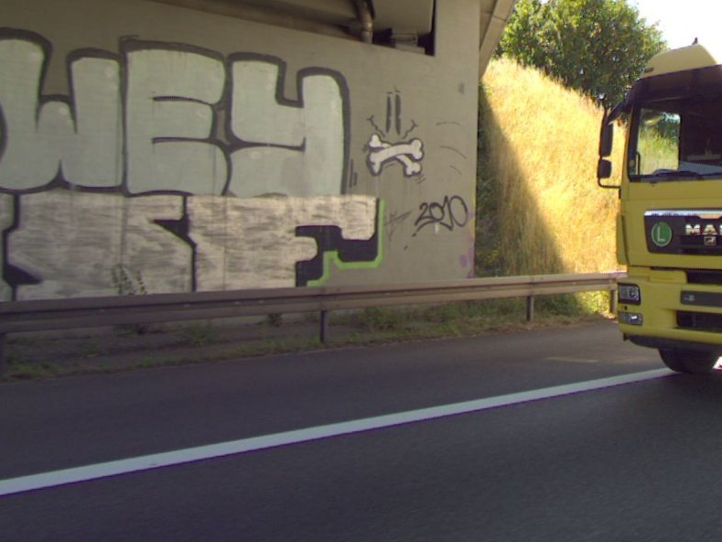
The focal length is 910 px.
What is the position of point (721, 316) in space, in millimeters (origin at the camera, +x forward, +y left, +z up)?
(8286, -3335, -406)

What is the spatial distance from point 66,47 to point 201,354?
5.01m

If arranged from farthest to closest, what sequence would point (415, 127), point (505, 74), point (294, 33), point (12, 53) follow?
point (505, 74), point (415, 127), point (294, 33), point (12, 53)

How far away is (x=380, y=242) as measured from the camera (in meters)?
16.3

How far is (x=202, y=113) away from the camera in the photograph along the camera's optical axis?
14.0 metres

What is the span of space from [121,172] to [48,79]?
1.58m

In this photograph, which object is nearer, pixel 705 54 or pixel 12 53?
pixel 705 54

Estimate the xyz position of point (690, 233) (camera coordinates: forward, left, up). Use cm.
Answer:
(827, -305, 33)

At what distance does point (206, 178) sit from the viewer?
14.1 meters

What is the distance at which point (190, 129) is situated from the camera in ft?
45.6

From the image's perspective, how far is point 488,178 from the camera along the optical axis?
904 inches

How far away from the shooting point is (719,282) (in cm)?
802

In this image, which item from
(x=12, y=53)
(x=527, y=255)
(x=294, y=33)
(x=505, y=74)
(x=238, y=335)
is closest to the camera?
(x=12, y=53)

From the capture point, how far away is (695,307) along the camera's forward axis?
8.32m

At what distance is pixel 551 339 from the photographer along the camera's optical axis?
11.8m

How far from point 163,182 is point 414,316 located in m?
4.70

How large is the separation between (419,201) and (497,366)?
7.64 metres

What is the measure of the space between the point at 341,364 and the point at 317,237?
5879 millimetres

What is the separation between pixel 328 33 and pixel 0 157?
5.82 m

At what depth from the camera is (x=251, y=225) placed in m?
14.7

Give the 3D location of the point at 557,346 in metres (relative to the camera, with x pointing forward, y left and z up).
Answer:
(10.94, -2.39, -0.88)

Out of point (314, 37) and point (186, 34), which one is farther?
point (314, 37)

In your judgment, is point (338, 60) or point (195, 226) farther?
point (338, 60)
